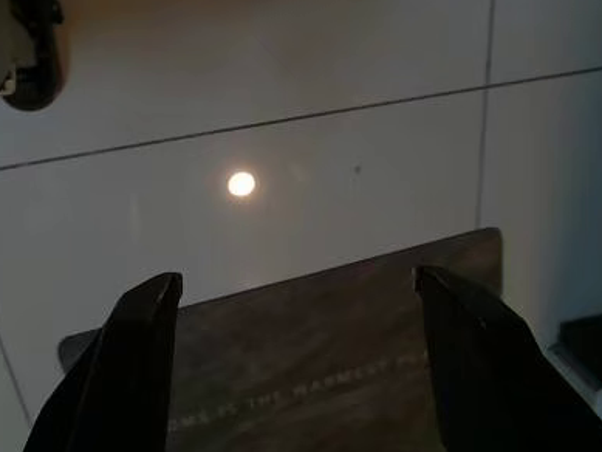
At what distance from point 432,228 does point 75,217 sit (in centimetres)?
39.5

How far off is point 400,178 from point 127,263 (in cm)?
30.7

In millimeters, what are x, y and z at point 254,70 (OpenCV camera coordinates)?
(-47, -151, 599)

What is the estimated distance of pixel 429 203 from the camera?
0.717 metres

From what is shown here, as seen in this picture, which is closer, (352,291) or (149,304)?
(149,304)

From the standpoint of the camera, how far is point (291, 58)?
0.604m

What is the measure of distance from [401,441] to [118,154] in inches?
21.34

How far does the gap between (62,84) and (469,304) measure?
541mm

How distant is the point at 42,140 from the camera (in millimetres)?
569

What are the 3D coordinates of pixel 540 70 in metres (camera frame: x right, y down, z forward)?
(0.253, -0.166, 0.682)

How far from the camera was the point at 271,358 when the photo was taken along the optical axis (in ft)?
2.473

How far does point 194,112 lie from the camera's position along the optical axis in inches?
23.64

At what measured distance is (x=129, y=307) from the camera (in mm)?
94

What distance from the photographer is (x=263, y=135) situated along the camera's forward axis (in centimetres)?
63.1

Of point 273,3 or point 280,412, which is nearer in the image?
point 273,3

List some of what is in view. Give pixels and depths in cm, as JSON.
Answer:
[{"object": "brown board", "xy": [296, 407], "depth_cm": 79.3}]

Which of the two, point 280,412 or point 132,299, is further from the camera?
point 280,412

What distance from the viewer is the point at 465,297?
0.095 metres
